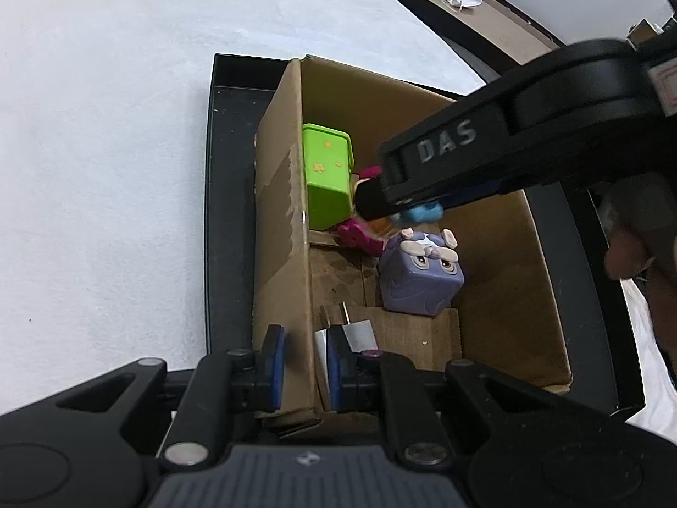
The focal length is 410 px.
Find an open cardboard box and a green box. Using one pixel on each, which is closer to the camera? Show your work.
Open cardboard box: at (281, 221), depth ≈ 19.3 cm
Green box: at (327, 175), depth ≈ 24.5 cm
Depths: 19.3 < 24.5
Closer to the camera: open cardboard box
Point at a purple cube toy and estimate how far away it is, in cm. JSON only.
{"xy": [421, 274], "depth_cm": 24.2}
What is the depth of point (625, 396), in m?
0.31
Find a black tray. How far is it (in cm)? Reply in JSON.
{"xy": [229, 177], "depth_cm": 29.5}
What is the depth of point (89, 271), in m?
0.23
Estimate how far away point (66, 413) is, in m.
0.06
